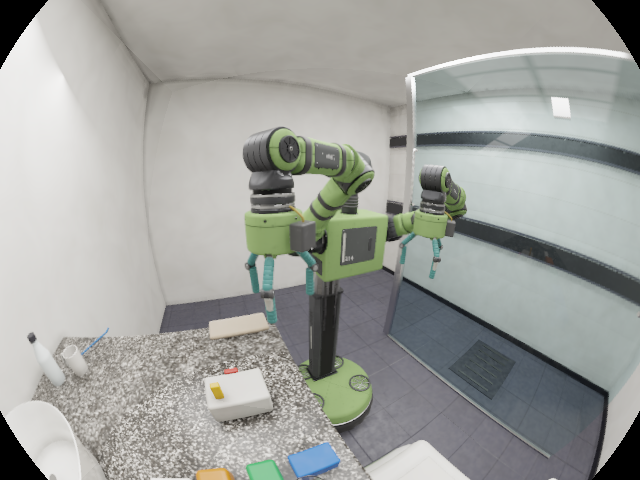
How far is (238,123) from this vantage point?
1.99 metres

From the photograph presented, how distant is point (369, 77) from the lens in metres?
1.83

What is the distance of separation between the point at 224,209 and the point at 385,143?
2.37 m

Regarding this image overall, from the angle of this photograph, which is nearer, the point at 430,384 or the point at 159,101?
the point at 430,384

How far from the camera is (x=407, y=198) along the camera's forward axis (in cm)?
153.5

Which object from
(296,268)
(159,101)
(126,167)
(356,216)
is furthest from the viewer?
(296,268)

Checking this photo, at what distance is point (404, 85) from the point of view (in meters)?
1.90

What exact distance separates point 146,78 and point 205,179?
1.35m

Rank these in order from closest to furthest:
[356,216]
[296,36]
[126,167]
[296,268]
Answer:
[356,216] → [296,36] → [126,167] → [296,268]

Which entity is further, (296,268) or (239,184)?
(296,268)

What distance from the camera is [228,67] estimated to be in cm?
151.9

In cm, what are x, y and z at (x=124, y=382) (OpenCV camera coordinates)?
(-58.1, 42.3, 36.0)

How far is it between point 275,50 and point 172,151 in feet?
4.59

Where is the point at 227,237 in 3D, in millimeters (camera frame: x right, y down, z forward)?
(-1030, -28, 2287)

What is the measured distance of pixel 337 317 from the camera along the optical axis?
1086 mm

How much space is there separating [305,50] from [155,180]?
1.90 metres

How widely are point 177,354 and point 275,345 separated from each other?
0.34 metres

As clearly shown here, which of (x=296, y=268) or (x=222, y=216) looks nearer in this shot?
(x=222, y=216)

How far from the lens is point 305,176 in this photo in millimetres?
2507

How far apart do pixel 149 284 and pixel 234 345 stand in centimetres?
177.6

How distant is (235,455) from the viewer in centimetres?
27.7

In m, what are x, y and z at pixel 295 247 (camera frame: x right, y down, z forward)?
(-0.031, 0.009, 0.276)

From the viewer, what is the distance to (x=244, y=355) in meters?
0.59
